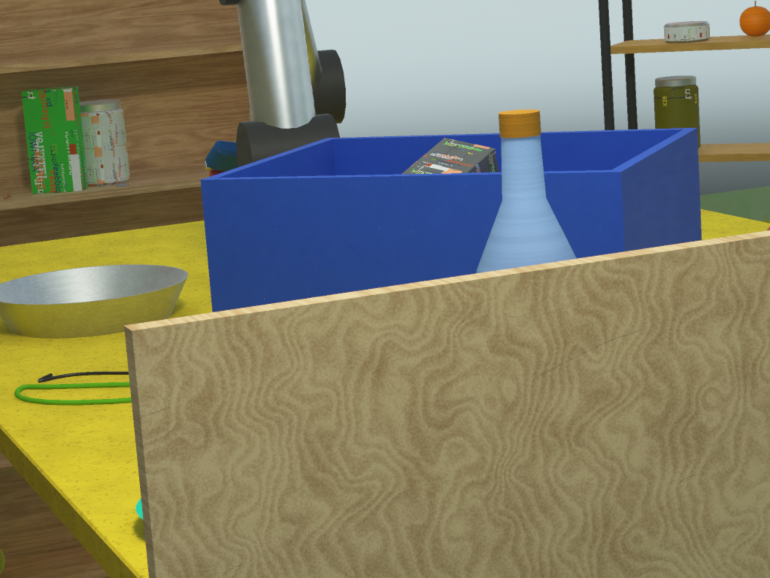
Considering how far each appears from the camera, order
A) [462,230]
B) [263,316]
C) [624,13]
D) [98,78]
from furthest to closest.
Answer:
[624,13] > [98,78] > [462,230] > [263,316]

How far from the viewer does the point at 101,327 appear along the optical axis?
2195 mm

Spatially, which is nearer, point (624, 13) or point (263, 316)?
point (263, 316)

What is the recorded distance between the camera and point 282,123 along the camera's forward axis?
7.029ft

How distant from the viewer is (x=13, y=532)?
11.449 ft

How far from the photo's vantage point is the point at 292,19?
2157 mm

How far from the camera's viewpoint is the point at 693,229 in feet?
6.201

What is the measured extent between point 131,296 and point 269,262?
457 mm

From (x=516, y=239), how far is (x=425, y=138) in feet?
2.077

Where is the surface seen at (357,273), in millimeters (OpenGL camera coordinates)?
(-25, 14, -1739)

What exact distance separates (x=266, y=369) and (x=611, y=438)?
27.2 centimetres

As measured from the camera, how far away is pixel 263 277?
1.775 meters

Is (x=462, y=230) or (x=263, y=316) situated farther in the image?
(x=462, y=230)

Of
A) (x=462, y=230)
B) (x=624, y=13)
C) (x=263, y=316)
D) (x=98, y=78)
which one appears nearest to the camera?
(x=263, y=316)

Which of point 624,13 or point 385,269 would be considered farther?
point 624,13

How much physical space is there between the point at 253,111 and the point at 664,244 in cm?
58.6

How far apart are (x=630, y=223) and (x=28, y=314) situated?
82.0cm

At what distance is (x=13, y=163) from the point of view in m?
3.389

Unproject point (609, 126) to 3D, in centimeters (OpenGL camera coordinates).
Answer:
(42.5, 30.8, -363.1)

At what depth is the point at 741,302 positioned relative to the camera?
4.632ft

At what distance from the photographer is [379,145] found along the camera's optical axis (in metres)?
2.019

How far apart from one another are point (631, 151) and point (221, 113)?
1695 mm

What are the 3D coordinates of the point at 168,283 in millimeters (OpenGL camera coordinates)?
(-265, 7, -2347)
